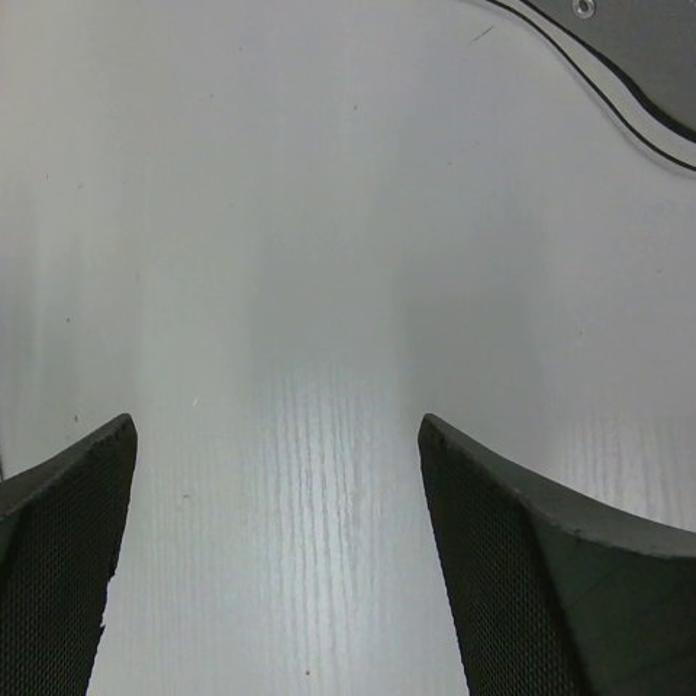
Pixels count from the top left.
How far apart sideways are the gripper tips and the shoe at (666, 64), and in what direction in m? Answer: right: 0.127
Is the shoe at (666, 64) beyond where the jaws end up after a 0.26 m advance along their pointing direction? Reply YES or NO. Answer: NO
